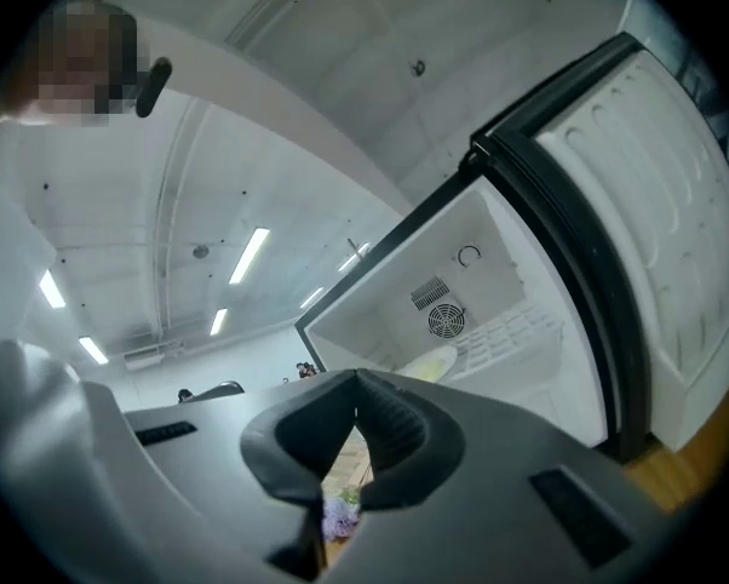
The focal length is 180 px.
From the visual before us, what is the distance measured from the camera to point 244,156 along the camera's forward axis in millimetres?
1638

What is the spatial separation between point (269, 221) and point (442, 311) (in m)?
3.356

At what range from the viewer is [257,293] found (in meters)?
4.601

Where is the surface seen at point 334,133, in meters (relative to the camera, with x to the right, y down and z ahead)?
(-0.168, -0.929, 0.852)

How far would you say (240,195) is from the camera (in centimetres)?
208.4

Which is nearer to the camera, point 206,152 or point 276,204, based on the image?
point 206,152

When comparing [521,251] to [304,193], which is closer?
[521,251]

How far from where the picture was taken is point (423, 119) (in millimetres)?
2395

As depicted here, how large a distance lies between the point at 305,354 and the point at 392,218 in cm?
503.0

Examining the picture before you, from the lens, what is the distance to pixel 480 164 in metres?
0.151

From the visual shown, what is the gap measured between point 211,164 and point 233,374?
4.925m

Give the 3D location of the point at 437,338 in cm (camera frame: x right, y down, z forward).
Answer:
(17.2, 11.0, 41.1)

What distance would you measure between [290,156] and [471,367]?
293.2cm

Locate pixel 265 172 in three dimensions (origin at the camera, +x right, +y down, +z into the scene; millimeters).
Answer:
(-1363, -1646, 2040)

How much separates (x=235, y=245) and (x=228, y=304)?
7.051ft

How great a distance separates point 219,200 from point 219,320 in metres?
2.460

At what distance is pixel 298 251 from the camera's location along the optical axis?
4.245 metres

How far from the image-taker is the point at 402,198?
2017 millimetres

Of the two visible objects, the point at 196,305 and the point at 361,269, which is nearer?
the point at 361,269

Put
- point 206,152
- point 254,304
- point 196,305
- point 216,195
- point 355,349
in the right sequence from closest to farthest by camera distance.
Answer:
point 355,349 < point 206,152 < point 216,195 < point 196,305 < point 254,304

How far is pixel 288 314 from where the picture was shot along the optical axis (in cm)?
569.1

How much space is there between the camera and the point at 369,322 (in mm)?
475

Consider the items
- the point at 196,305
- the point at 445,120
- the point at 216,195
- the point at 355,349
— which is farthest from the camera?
the point at 196,305
